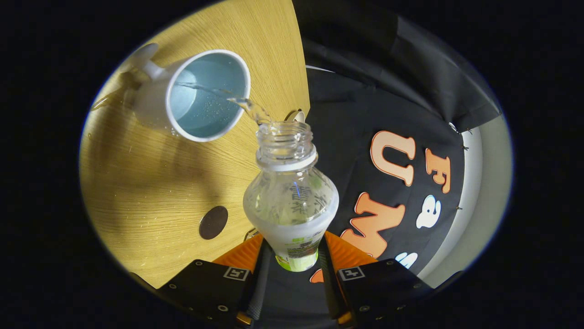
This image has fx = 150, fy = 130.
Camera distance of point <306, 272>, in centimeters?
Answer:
Approximately 60.2 cm
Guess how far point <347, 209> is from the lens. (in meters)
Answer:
Approximately 0.648 m
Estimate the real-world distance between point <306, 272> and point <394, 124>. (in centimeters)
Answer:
Approximately 107.2 cm
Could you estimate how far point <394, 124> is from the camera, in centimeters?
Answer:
Approximately 72.1 cm
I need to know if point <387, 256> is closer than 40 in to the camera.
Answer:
Yes
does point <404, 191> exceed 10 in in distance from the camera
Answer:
Yes
